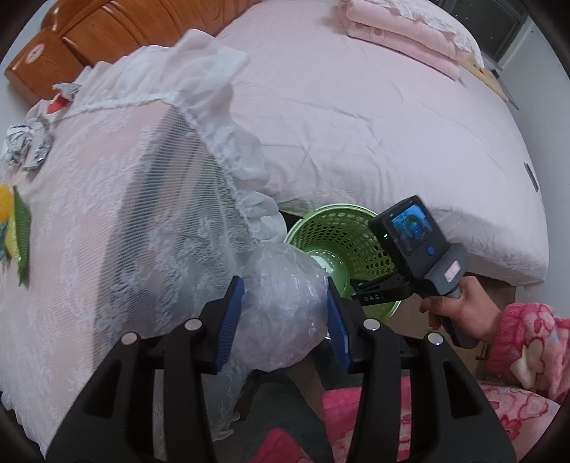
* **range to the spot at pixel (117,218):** 11.6 centimeters.
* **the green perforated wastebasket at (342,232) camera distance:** 53.7 centimeters.
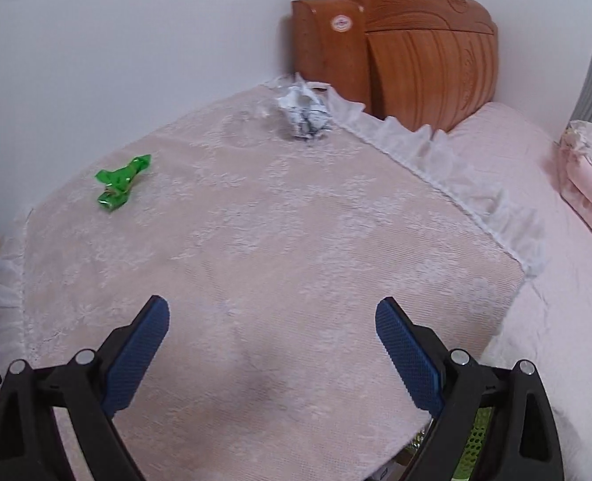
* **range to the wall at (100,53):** 26.6 centimeters.
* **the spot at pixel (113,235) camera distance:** 29.8 centimeters.
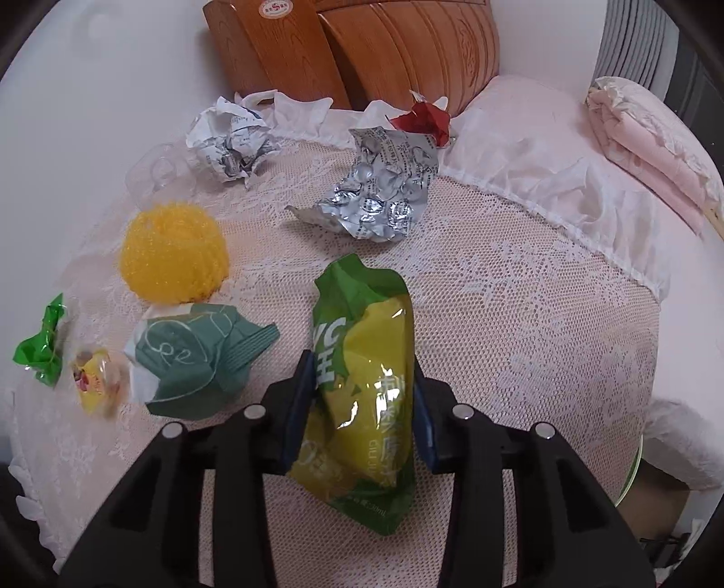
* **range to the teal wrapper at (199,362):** 10.8 centimeters.
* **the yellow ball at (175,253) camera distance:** 13.5 centimeters.
